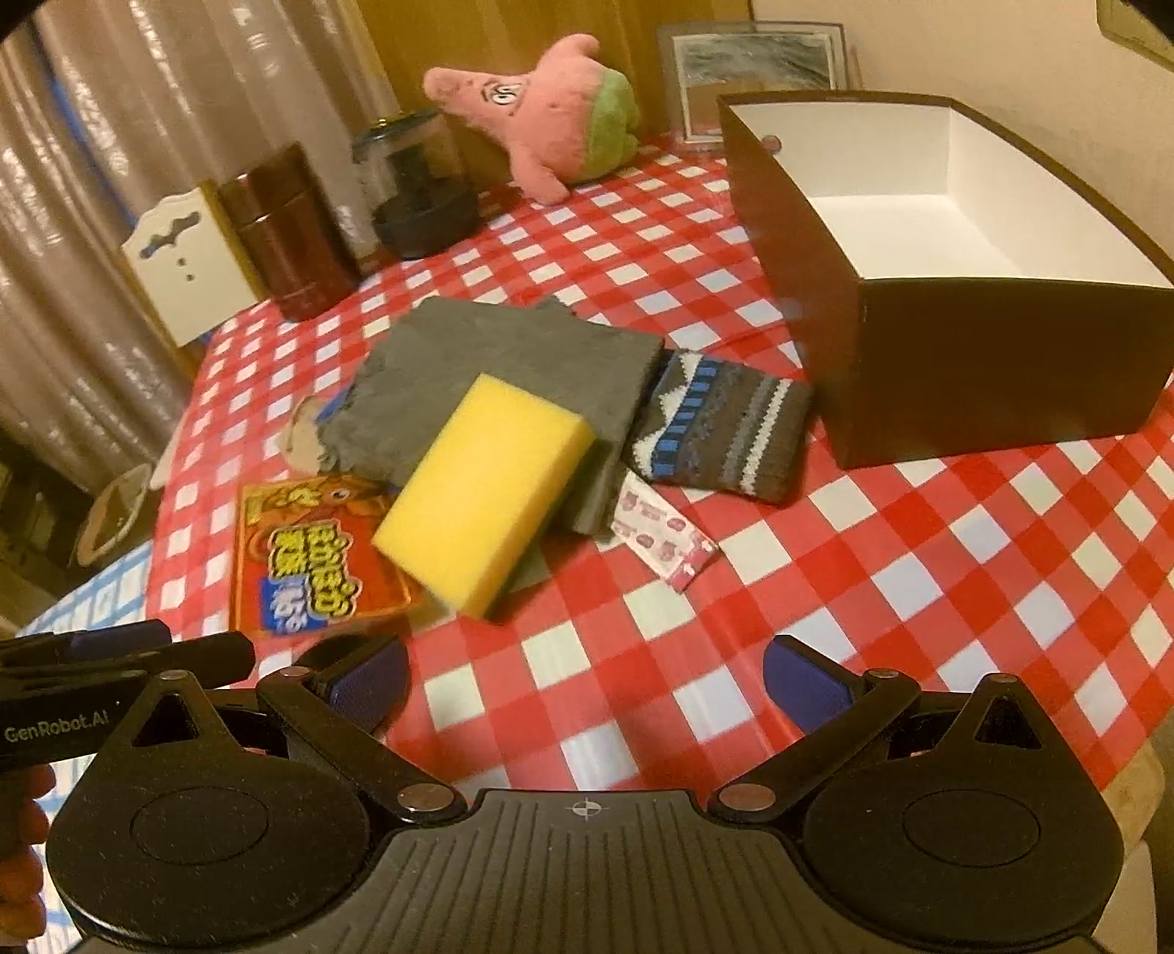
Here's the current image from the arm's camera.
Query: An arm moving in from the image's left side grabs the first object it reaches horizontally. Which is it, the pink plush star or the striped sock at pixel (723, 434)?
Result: The pink plush star.
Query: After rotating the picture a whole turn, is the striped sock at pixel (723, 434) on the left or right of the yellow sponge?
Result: Right.
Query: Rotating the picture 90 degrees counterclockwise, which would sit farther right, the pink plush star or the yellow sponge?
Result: The yellow sponge.
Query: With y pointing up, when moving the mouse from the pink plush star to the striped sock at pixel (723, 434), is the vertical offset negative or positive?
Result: Negative.
